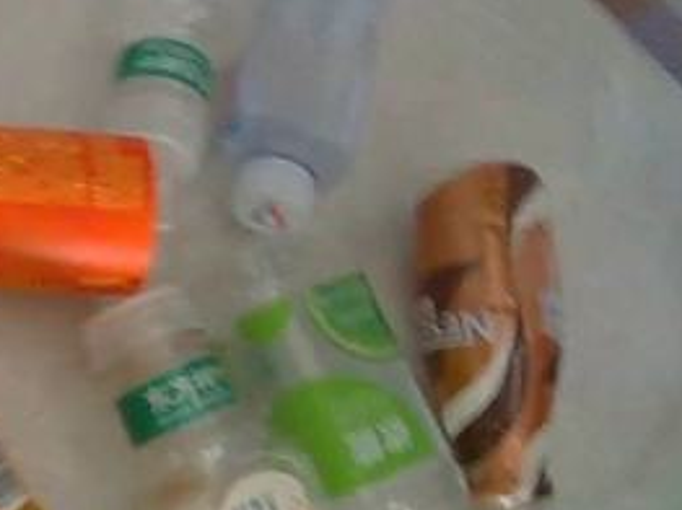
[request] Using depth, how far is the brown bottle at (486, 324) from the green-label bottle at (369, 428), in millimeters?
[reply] Around 80 millimeters.
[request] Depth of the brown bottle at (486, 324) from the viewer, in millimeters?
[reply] Roughly 420 millimeters.
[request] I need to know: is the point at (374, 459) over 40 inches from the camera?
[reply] no
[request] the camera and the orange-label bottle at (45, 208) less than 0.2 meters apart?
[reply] no
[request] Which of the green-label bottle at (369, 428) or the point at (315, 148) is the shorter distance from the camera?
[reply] The closer one is the green-label bottle at (369, 428).
